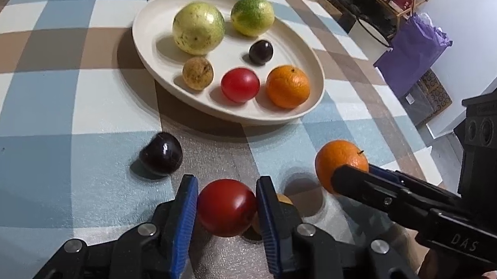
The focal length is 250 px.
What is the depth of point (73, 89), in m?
0.17
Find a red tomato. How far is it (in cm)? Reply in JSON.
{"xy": [225, 207], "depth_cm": 11.4}
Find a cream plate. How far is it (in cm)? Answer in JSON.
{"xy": [149, 28], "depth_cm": 22.3}
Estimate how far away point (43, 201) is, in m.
0.11
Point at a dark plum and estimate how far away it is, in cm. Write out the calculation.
Location: (161, 154)
Opposite edges: (148, 170), (178, 140)
Size in pixels = sqrt((178 - 148)**2 + (170 - 140)**2) = 42 px
True size ~ 2.5 cm
Depth = focal length * true size / size in pixels = 250 * 2.5 / 42 = 14.9 cm
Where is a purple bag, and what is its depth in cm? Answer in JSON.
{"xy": [415, 56], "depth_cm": 103.8}
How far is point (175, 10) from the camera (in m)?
0.26
